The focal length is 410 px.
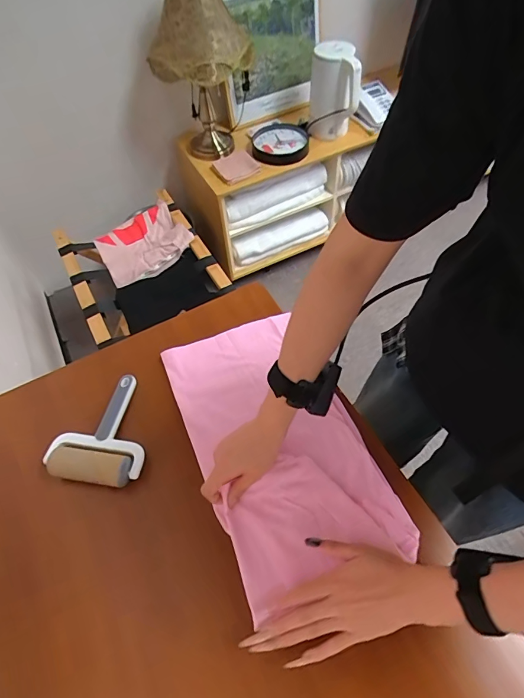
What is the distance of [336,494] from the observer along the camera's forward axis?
1.770 feet

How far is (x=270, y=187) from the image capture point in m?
1.50

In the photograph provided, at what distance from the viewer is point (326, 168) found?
1.57 m

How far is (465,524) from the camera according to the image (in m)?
0.64

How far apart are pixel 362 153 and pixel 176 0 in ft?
2.59

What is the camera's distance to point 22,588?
0.61m

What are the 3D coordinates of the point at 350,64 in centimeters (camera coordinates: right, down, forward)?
(28.1, -90.7, 129.9)

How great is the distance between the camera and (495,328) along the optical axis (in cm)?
43.9

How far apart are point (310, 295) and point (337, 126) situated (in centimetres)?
126.2

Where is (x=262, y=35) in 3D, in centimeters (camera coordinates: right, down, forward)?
(0.1, -106.4, 138.4)

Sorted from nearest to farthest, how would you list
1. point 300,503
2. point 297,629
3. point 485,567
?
point 485,567, point 297,629, point 300,503

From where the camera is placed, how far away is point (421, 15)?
144.6cm

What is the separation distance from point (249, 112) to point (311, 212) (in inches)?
17.08

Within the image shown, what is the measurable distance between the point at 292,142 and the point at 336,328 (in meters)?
1.22

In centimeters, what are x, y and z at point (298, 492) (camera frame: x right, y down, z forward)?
(4.8, 18.6, 52.8)

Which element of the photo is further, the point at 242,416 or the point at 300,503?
the point at 242,416

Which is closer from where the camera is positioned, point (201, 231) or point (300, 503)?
point (300, 503)

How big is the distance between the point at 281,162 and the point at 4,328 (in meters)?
1.16

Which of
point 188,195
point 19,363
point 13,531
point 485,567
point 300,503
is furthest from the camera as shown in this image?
point 19,363

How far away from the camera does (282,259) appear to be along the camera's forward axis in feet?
5.81

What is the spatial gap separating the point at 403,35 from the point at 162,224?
111.9 cm

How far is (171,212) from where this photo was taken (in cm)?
130.6
